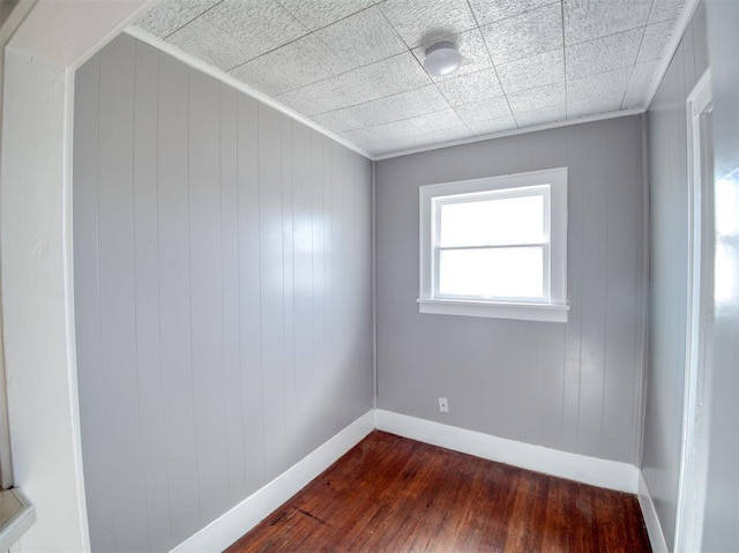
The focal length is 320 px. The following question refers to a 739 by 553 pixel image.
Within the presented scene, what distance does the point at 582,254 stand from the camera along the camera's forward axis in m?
2.20

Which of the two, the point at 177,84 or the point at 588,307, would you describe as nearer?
the point at 177,84

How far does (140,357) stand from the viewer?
4.43 ft

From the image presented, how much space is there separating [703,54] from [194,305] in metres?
2.27

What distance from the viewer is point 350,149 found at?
270 centimetres

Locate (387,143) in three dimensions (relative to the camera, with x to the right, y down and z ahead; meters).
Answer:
(0.15, -1.10, 2.64)

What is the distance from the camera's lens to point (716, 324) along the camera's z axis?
0.43m

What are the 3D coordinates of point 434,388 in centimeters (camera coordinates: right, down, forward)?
(55, 95, 270)

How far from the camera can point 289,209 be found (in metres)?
2.09

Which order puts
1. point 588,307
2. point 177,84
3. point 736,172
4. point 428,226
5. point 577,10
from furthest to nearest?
point 428,226
point 588,307
point 177,84
point 577,10
point 736,172

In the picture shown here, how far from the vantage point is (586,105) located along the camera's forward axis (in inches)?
78.7

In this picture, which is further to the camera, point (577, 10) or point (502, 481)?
point (502, 481)

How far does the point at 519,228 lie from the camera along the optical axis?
2.43 m

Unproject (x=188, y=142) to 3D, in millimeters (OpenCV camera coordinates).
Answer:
(-867, -643, 1528)

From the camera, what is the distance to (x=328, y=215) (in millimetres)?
2443

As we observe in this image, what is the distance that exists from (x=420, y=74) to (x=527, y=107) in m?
0.83

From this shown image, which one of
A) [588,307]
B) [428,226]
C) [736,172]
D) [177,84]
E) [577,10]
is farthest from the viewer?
[428,226]

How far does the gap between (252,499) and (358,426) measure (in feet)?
3.64

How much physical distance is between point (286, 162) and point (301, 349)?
1.25 metres

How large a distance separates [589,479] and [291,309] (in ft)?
7.65

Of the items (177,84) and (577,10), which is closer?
(577,10)

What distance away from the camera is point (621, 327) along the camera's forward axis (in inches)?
82.3

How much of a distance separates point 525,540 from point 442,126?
261 cm
